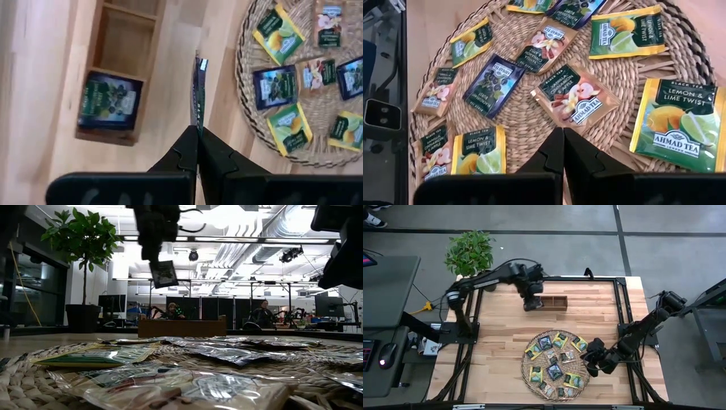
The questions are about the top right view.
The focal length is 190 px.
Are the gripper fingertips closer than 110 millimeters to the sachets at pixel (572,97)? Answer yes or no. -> yes
